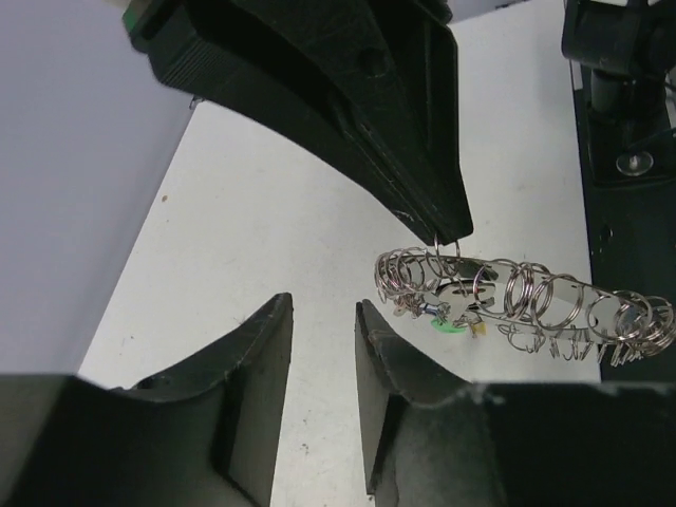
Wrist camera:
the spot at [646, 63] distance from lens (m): 0.347
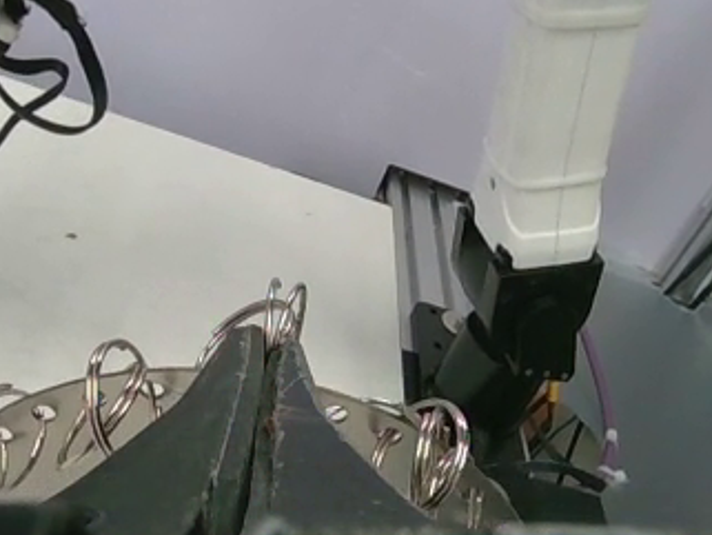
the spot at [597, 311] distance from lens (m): 0.768
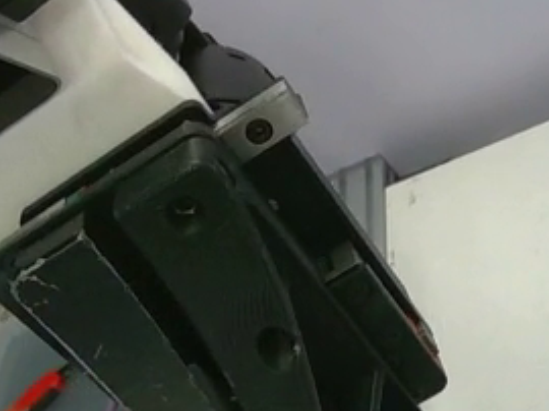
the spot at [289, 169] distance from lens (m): 0.175
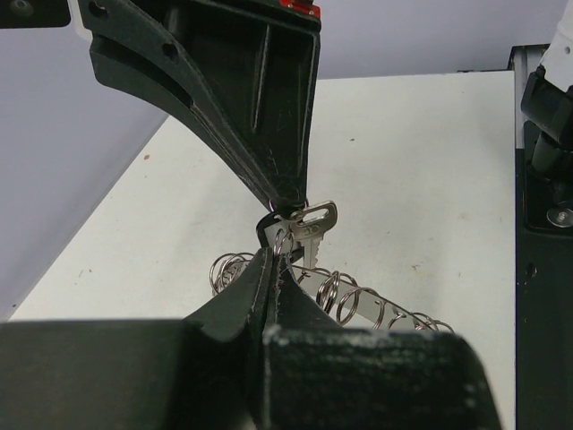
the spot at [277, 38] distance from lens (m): 0.156
